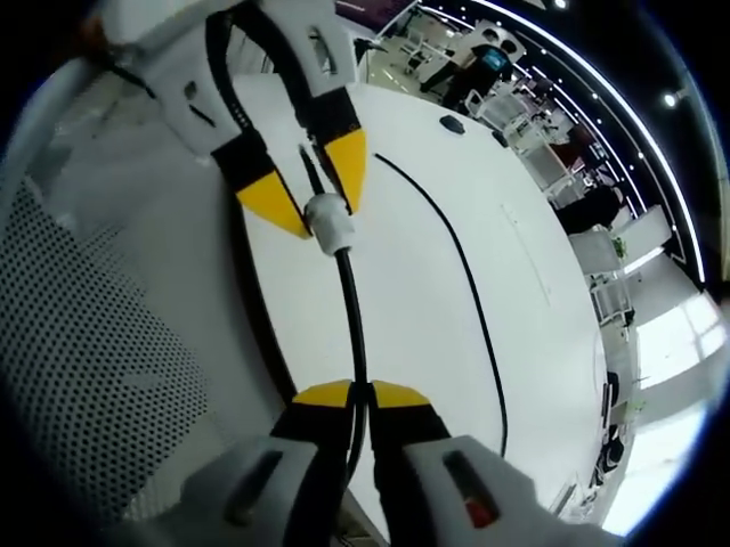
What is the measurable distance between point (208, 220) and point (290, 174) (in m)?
0.12

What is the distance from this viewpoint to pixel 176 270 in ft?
0.61

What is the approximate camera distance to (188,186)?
0.22 metres

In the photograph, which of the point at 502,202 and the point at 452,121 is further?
the point at 452,121

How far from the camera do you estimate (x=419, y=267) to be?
0.31m

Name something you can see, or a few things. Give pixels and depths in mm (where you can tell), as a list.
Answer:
- cable [351, 320]
- gland [327, 222]: 106 mm

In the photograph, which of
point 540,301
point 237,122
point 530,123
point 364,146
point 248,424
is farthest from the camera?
point 530,123

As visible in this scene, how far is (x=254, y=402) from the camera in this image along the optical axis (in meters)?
0.17

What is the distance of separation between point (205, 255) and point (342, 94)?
0.21 metres

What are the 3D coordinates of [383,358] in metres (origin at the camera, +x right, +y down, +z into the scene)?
(0.021, 0.087, 0.243)

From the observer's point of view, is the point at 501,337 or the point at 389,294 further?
the point at 501,337

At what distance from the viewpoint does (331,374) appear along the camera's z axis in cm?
21.5

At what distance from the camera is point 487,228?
436 mm

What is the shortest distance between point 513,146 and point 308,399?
218.73 inches

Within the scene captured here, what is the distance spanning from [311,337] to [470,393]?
220 mm

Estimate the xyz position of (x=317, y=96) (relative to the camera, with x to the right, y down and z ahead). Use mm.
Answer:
(-19, -72, 76)

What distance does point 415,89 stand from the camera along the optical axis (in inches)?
120.84

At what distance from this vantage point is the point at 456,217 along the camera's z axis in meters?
0.40
